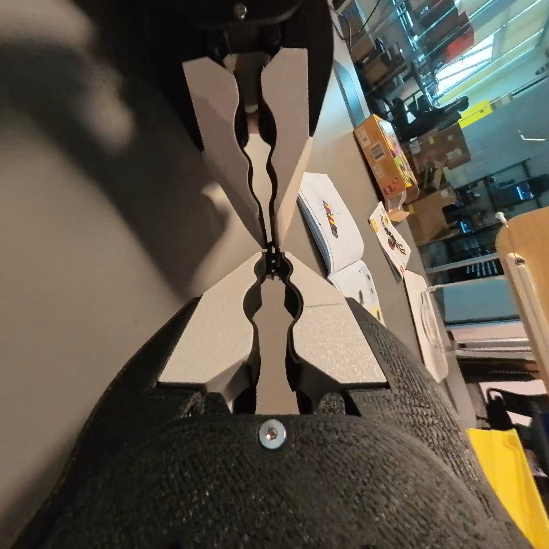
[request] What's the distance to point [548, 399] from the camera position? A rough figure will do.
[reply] 82 inches
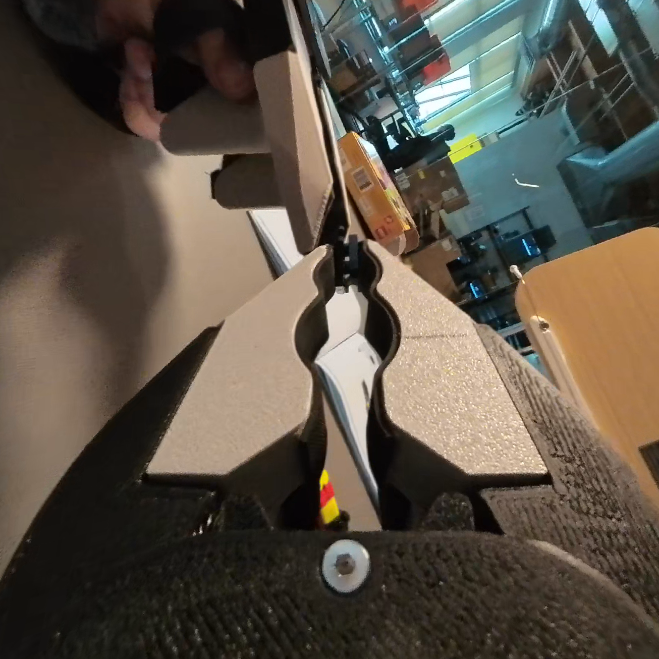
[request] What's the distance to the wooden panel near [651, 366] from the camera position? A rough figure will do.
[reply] 20 inches
